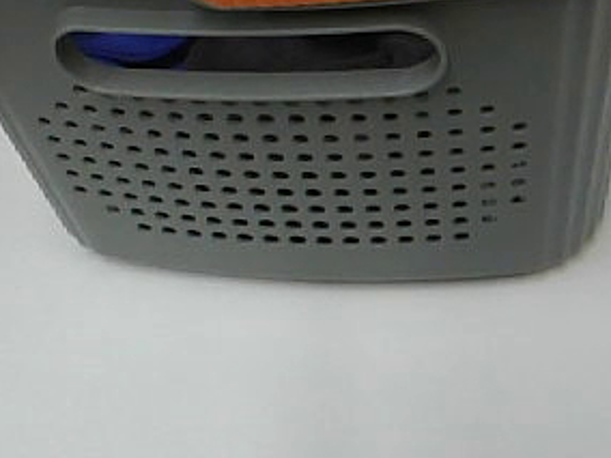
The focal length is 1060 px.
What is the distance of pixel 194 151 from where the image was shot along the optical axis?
367mm

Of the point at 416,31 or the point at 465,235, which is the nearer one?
the point at 416,31

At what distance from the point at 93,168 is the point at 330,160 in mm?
92

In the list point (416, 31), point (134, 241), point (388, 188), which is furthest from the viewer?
point (134, 241)

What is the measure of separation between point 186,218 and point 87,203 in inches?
1.61

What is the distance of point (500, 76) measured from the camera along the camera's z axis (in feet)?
1.050

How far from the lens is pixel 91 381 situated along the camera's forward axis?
42.7cm

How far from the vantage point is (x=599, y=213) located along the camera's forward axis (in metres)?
0.414

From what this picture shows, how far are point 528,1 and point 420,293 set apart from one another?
165 millimetres

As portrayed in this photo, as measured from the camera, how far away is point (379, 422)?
399mm

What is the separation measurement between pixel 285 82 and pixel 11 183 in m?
0.215

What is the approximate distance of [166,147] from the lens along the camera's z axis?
1.207ft

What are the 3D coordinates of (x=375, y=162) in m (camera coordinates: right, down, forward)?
(0.024, -0.023, 0.359)

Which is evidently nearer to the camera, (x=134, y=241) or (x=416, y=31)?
(x=416, y=31)

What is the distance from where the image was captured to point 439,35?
302 mm

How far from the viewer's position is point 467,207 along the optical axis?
38.1 cm

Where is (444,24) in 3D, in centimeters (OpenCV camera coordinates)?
(4.0, -5.8, 29.8)

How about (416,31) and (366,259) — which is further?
(366,259)

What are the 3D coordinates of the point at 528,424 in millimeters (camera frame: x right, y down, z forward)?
(81, 70, 390)

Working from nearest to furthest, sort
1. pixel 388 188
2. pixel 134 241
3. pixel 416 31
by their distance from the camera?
1. pixel 416 31
2. pixel 388 188
3. pixel 134 241

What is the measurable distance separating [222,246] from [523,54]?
6.20 inches

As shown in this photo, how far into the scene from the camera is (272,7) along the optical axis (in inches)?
11.40

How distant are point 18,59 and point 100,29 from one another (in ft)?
0.142
